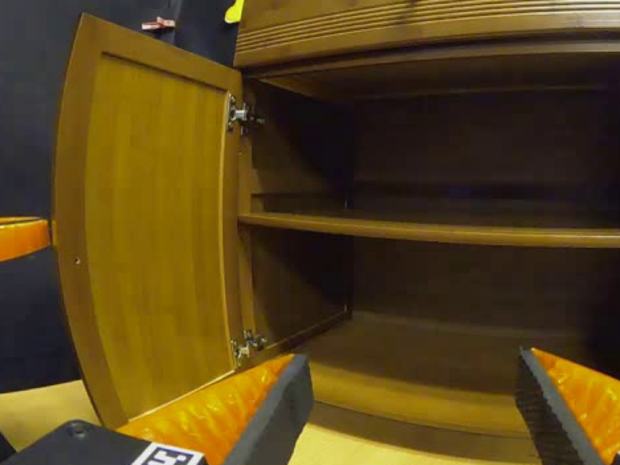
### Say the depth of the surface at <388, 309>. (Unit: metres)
0.858 m from the camera.

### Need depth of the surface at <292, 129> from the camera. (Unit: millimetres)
That's 677 mm.

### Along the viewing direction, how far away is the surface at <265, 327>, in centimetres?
Looks like 66.6 cm.

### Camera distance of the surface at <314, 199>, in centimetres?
I'd estimate 75.1 cm.

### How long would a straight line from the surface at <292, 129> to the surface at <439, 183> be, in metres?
Somewhere around 0.291 m.

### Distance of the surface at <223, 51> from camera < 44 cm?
no

